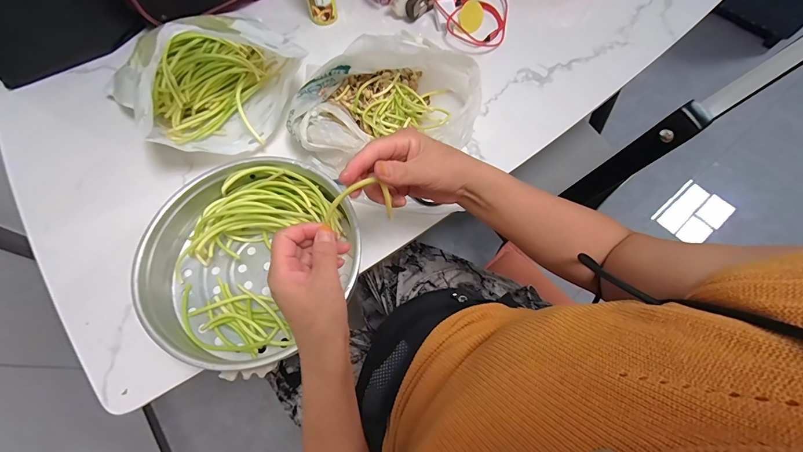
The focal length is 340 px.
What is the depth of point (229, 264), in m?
0.397
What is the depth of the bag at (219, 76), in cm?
50.6
